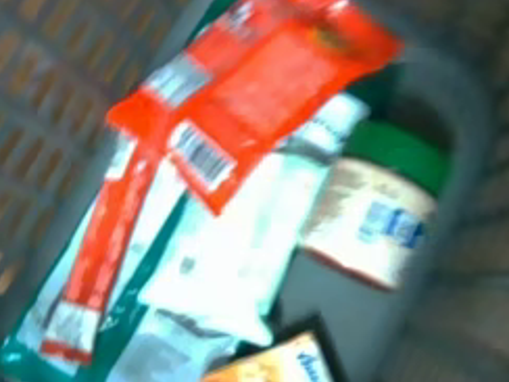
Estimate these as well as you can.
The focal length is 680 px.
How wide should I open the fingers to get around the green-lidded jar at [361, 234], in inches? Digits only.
2.4
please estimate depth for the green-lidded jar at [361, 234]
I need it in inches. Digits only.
14.6
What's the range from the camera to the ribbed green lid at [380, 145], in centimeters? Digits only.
38.6
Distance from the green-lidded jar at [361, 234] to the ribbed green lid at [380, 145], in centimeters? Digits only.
5.3
